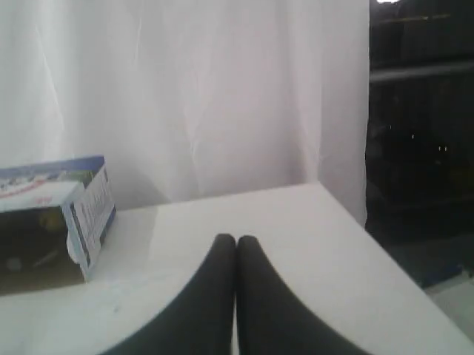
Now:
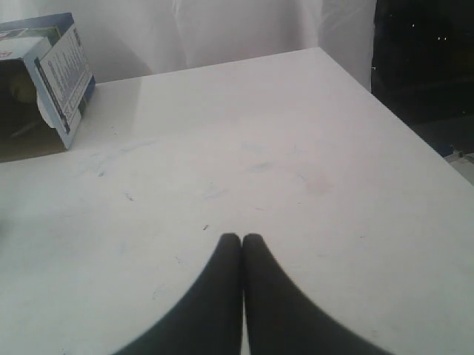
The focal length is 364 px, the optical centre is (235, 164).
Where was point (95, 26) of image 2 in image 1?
[122, 162]
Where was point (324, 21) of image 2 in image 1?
[321, 159]
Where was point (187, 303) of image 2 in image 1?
on the gripper
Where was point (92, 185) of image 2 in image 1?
[106, 323]
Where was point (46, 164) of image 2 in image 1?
[65, 298]
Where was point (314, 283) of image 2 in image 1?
out of view
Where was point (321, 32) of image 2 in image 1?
[319, 168]
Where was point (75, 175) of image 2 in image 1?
[91, 311]
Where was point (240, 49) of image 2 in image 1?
[247, 181]
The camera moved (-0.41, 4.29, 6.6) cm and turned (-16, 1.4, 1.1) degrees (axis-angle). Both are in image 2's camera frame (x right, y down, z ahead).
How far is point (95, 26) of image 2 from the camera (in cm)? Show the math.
Match in image 1: (122, 162)
Lens distortion: small
With the camera's turn undone = (122, 162) rotated by (16, -1.4, -1.1) degrees = (106, 59)
Parallax in y = 59 - 26 = 33 px
Pixels from centre = 59 - 164 = -105 px
Depth = (focal length * move down - pixels from centre * move ahead) / parallax = (364 * 4.29 - (-105) * 6.6) / 33 = (1561.56 - (-693)) / 33 = 2254.56 / 33 = 68.3 cm
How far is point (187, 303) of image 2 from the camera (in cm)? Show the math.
Match in image 1: it moves with the camera, so can't triangulate
Depth ≈ 7.7 cm
